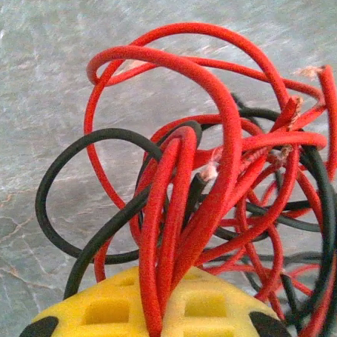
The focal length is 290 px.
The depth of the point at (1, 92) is six inches.
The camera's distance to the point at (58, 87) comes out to seven inches.
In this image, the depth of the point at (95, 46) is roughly seven inches.
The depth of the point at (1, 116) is six inches.
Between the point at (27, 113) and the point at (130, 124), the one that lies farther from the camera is the point at (130, 124).
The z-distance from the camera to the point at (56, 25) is seven inches.
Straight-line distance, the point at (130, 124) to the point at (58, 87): two inches.
